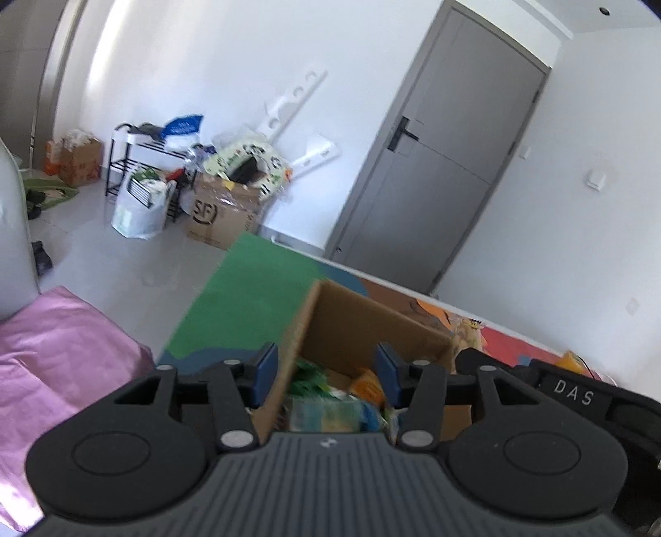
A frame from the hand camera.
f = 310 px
Please verify whether the lens is less than 60 cm from the cardboard box at pixel x=372, y=322. (Y/N)
Y.
the depth at the spot at x=288, y=414? Report lengths in centimetres. Tell me briefly.
The spot at x=288, y=414 sits 18.2 cm from the camera.
depth check: the spot at x=376, y=310 vs the spot at x=397, y=172, which is farther
Answer in a sentence.
Comparing the spot at x=376, y=310 with the spot at x=397, y=172, the object at greater depth is the spot at x=397, y=172.
How far away does the spot at x=376, y=481 sit from the point where this was shot? Report lengths in centimetres. Tell me briefly.
The depth of the spot at x=376, y=481 is 4.7 cm.
Let me know whether the spot at x=224, y=249 is farther from the camera than 120 cm. (Y/N)
Y.
